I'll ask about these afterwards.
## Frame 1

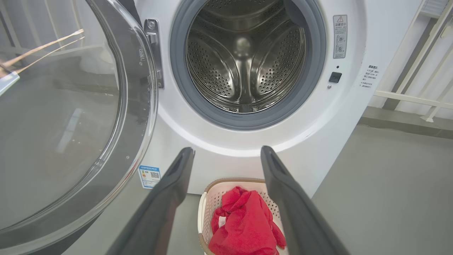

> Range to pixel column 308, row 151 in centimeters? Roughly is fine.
47 centimetres
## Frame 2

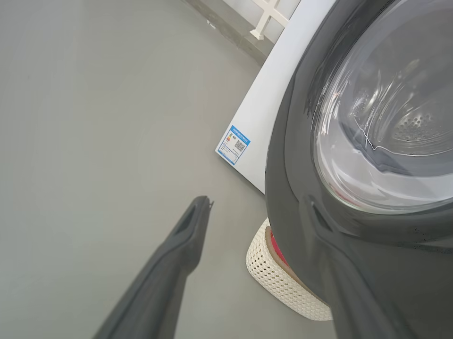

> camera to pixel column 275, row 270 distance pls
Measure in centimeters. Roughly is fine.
47 centimetres
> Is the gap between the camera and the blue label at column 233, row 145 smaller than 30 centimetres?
No
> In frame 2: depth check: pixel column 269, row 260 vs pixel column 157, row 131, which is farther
Pixel column 157, row 131
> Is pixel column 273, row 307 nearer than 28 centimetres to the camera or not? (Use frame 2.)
No
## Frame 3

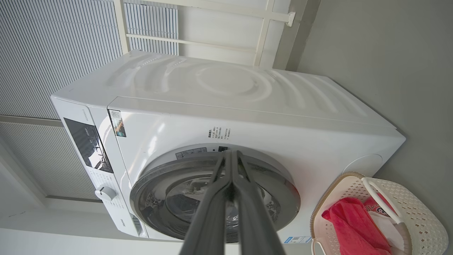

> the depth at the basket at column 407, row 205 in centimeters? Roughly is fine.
33 centimetres
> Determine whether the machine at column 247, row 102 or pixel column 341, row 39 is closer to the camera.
The machine at column 247, row 102
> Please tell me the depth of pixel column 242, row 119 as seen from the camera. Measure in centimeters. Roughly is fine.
38 centimetres
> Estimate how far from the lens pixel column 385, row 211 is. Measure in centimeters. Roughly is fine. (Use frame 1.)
71 centimetres
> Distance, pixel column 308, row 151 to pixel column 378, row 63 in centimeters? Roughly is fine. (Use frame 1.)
25 centimetres
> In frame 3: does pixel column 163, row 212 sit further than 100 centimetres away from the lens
No
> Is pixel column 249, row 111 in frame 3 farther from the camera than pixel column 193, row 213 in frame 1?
No
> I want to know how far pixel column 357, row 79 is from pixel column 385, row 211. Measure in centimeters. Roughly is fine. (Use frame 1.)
70 centimetres
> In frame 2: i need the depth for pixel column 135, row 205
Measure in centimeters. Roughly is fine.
52 centimetres
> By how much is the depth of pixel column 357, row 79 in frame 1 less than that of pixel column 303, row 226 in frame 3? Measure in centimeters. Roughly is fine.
27 centimetres
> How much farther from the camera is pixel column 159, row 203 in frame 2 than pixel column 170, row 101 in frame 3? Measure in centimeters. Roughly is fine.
14 centimetres
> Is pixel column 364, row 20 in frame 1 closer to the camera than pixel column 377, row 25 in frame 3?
Yes
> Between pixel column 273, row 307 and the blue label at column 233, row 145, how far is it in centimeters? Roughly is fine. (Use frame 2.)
42 centimetres
